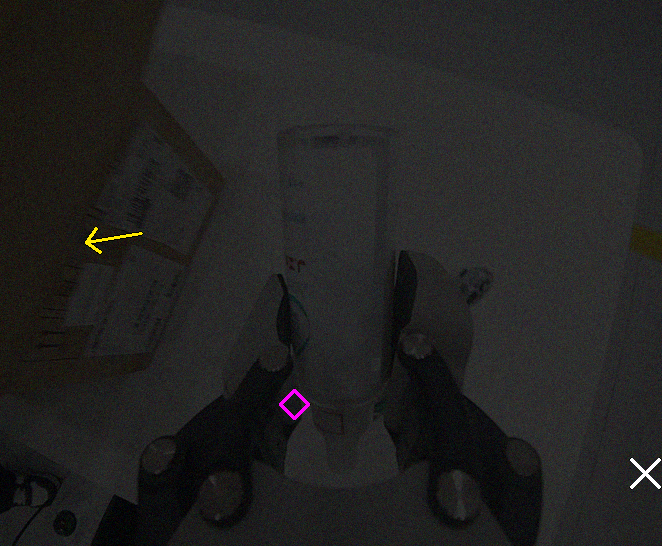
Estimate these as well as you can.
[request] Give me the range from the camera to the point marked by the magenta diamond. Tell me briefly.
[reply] It's about 9.5 cm away.
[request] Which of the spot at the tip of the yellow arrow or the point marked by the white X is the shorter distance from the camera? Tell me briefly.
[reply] The spot at the tip of the yellow arrow is the nearer one.
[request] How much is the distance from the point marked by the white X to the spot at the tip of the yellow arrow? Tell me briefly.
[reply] Somewhere around 132.6 cm.
